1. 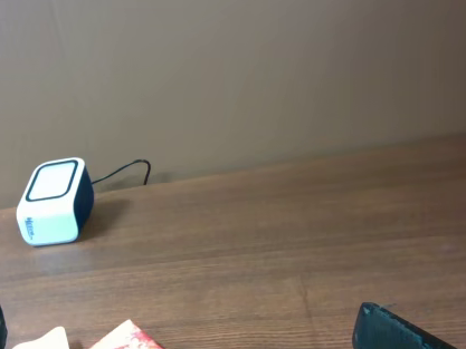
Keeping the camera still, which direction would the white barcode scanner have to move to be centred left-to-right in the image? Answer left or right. right
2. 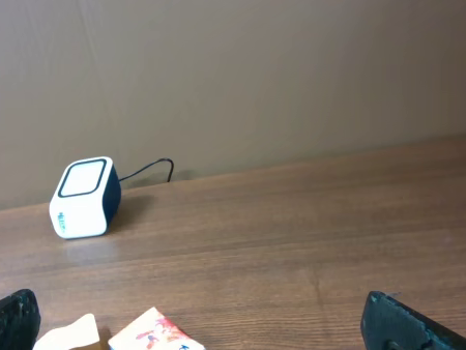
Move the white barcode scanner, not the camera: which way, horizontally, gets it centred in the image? right
